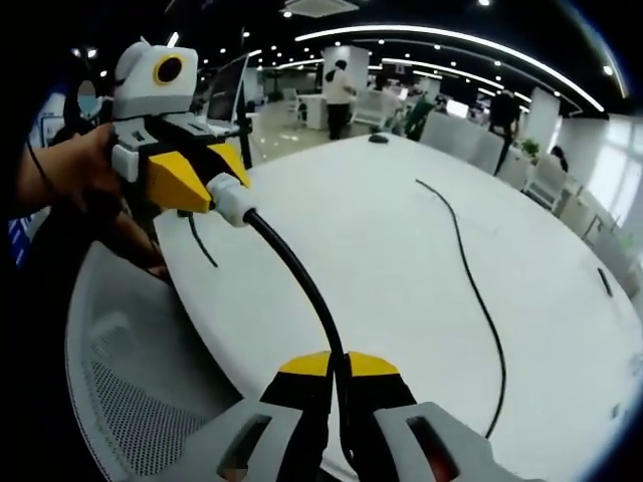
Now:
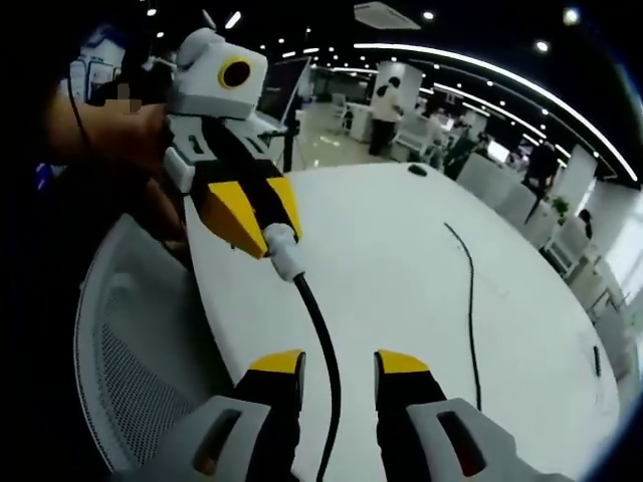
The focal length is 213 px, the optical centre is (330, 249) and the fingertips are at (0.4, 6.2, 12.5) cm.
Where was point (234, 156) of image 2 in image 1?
[174, 136]
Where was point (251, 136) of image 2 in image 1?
[191, 121]
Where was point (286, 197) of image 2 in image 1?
[230, 157]
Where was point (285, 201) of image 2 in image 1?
[229, 160]
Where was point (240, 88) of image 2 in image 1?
[175, 82]
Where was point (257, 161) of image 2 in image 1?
[197, 136]
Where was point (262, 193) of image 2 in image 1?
[203, 156]
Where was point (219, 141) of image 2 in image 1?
[160, 129]
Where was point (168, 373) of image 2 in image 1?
[171, 396]
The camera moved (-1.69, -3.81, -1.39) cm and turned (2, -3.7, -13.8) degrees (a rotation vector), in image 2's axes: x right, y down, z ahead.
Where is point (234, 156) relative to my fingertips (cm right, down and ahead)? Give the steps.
Match in image 1: (174, 136)
Lens distortion: too large to triangulate
Estimated depth ≈ 13.8 cm
Right of the camera ≈ -7.3 cm
Down from the camera ≈ -7.1 cm
Offset = (right, down, depth) − fingertips = (-7.3, -7.1, 13.8) − (0.4, 6.2, 12.5) = (-7.7, -13.3, 1.3) cm
Between the fingers? no
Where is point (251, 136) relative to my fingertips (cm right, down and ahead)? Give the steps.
Match in image 1: (191, 121)
Lens distortion: too large to triangulate
Estimated depth ≈ 15.7 cm
Right of the camera ≈ -6.9 cm
Down from the camera ≈ -9.9 cm
Offset = (right, down, depth) − fingertips = (-6.9, -9.9, 15.7) − (0.4, 6.2, 12.5) = (-7.3, -16.1, 3.2) cm
Between the fingers? no
